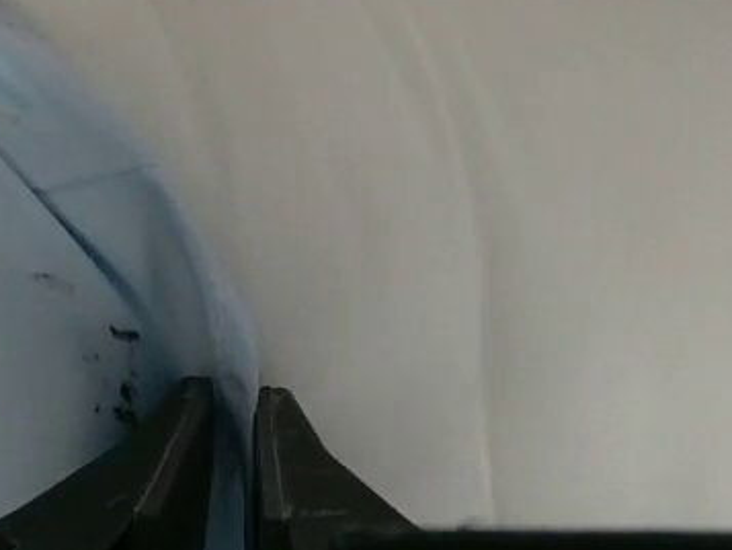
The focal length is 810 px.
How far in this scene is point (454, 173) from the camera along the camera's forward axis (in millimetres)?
226

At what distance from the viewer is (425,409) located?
213 mm

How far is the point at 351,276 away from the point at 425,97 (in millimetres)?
57

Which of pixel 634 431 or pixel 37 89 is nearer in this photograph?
pixel 37 89

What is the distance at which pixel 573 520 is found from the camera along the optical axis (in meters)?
0.239

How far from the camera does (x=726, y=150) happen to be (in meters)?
0.273

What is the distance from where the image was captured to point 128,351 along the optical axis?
152 mm

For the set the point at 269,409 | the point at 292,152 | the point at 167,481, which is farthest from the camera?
the point at 292,152

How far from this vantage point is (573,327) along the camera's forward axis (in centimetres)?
24.2

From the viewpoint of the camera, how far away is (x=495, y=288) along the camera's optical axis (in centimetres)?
22.8

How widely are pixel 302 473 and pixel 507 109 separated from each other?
168 millimetres

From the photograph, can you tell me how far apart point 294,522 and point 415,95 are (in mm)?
166

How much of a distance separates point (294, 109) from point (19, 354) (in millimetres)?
101

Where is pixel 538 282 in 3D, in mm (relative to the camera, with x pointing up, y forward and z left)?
(-2, 237, -48)

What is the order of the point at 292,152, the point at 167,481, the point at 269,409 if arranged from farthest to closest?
the point at 292,152 > the point at 269,409 > the point at 167,481

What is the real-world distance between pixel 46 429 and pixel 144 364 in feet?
0.073

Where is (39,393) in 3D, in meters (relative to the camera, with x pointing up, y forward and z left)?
(-0.022, 0.145, 0.061)

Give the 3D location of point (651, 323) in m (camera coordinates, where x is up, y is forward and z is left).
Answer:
(-0.015, 0.256, -0.085)

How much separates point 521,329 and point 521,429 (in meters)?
0.028

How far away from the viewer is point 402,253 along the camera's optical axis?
214 mm

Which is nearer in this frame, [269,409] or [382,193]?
[269,409]

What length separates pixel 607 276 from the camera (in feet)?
0.820
